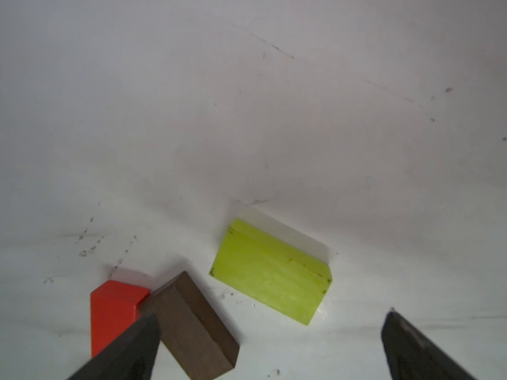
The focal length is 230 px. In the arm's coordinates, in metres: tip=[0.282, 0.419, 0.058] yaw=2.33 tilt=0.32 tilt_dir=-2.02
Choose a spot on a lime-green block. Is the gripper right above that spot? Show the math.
Lime-green block: at (271, 273)
Where the gripper would land: (274, 287)
Offset right in the picture ≈ -0.002 m
Offset up in the picture ≈ 0.007 m
Picture right, in the arm's axes = (cos(yaw), sin(yaw)) = (cos(2.33), sin(2.33)) = (-0.688, 0.725)
Picture up, in the arm's axes = (-sin(yaw), cos(yaw)) = (-0.725, -0.688)
Move = offset right × picture right + offset up × picture up = -0.002 × (-0.688, 0.725) + 0.007 × (-0.725, -0.688) = (-0.004, -0.006) m
Goal = tip + move = (0.282, 0.419) + (-0.004, -0.006) = (0.278, 0.413) m
Length of the move = √((-0.004)² + (-0.006)²) = 0.007 m
Lined up (within 0.02 m)? 0.007 < 0.02, so yes
